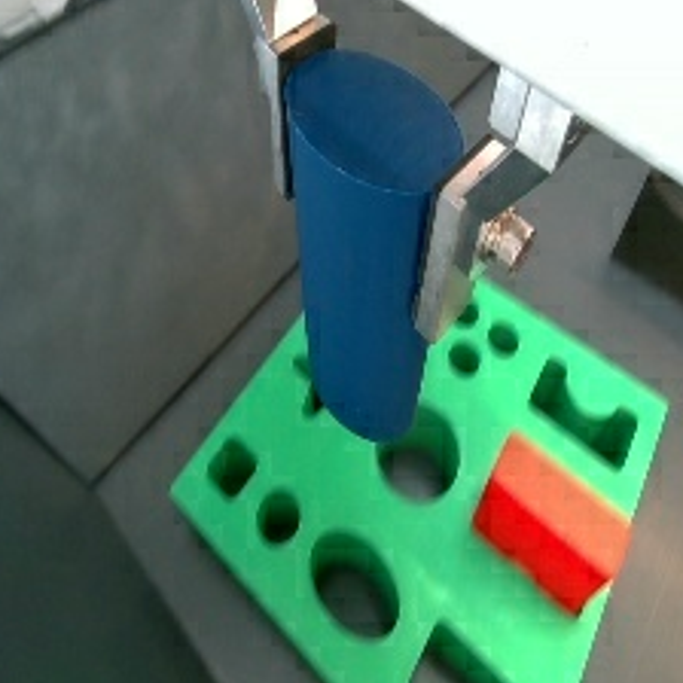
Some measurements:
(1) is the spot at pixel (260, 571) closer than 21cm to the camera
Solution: no
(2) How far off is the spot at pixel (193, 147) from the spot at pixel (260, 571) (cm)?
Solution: roughly 25.1cm
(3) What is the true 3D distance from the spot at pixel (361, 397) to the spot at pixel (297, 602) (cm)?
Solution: roughly 13.4cm
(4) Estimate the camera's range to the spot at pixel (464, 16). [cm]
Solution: roughly 7.6cm
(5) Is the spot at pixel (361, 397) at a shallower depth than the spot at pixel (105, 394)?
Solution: yes
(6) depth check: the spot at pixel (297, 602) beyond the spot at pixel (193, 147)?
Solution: no
